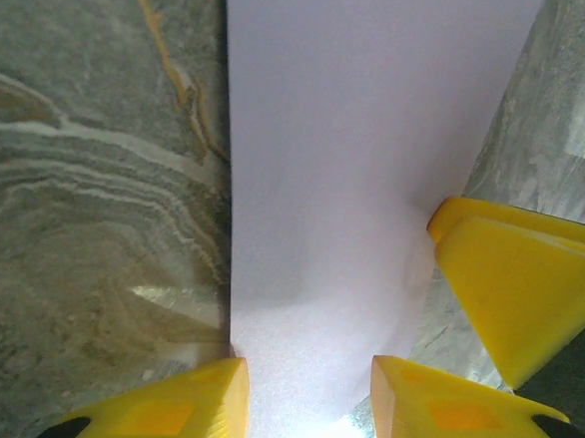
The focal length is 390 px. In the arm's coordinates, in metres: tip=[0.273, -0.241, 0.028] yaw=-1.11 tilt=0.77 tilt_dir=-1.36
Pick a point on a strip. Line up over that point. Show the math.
Strip: at (328, 192)
Spot straight below the gripper: (268, 341)
Gap right in the picture: about 0.020 m
Gap up in the picture: about 0.037 m
Picture right, in the arm's axes = (cos(yaw), sin(yaw)) = (cos(-1.11), sin(-1.11)) = (0.445, -0.896)
Picture up, in the arm's axes = (-sin(yaw), cos(yaw)) = (0.896, 0.445)
Move = gap right * picture right + gap up * picture up = 0.020 * (0.445, -0.896) + 0.037 * (0.896, 0.445) = (0.042, -0.001) m
New position = tip + move = (0.273, -0.241) + (0.042, -0.001) = (0.315, -0.242) m
Distance to move = sqrt(0.042^2 + (-0.001)^2) = 0.042 m
Lined up already (within 0.02 m)? 0.042 >= 0.02, so no
